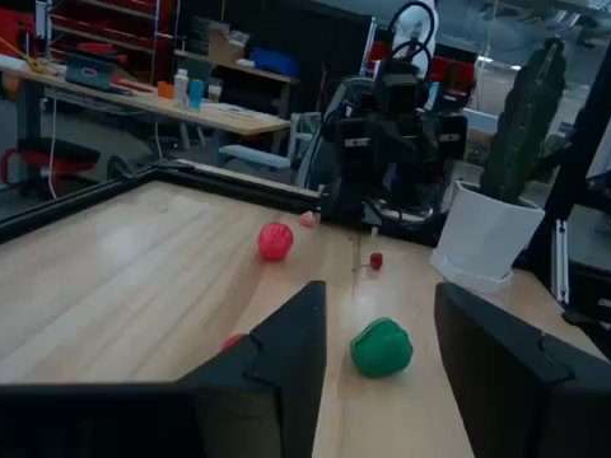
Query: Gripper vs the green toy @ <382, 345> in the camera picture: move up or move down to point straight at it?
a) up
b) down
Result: b
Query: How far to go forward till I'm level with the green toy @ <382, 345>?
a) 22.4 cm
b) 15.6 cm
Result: a
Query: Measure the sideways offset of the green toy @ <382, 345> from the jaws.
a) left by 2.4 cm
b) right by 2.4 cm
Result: b
